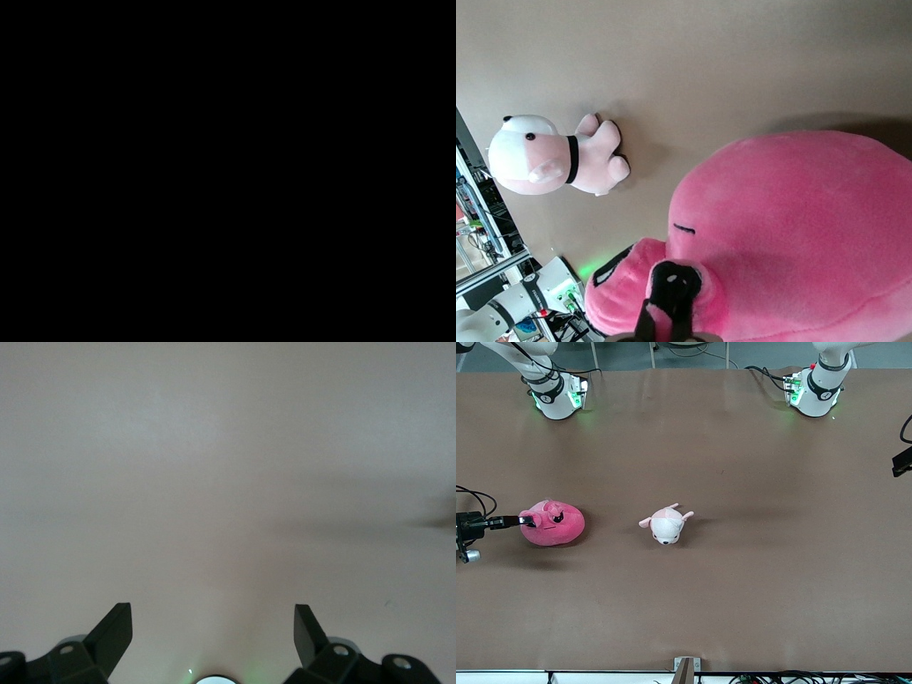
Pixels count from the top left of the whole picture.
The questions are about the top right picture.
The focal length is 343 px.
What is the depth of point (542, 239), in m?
1.33
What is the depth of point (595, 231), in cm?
80.4
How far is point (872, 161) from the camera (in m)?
0.20
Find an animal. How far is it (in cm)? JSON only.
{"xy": [551, 156], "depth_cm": 45.2}
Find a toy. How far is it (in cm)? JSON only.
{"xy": [820, 244], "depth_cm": 17.1}
